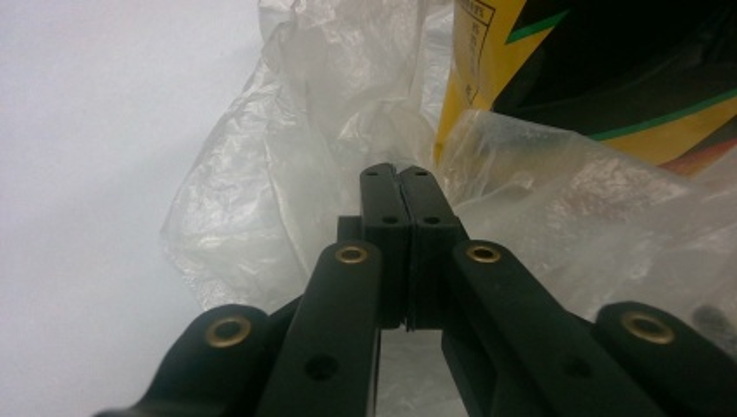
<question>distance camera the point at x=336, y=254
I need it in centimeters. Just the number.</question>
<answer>7.6</answer>
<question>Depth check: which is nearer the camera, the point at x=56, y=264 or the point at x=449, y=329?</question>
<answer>point at x=449, y=329</answer>
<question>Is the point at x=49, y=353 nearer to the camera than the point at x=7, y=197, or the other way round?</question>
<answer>point at x=49, y=353</answer>
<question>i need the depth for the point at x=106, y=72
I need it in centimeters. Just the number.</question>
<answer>19.3</answer>
